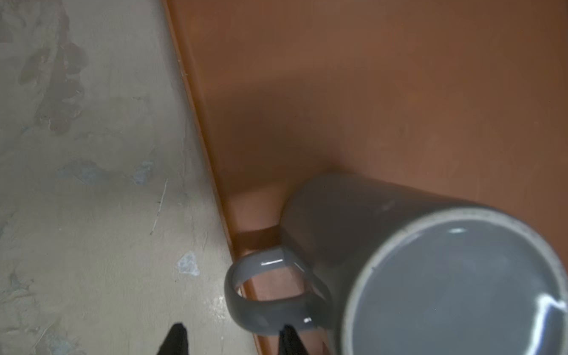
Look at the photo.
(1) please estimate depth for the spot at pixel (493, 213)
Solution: 8.8 cm.
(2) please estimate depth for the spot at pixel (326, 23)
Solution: 19.7 cm.
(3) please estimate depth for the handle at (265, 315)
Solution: 11.9 cm.
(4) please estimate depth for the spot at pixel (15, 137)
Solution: 17.0 cm.
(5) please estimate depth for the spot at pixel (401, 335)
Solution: 9.1 cm.
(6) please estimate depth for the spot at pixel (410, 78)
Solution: 21.0 cm.
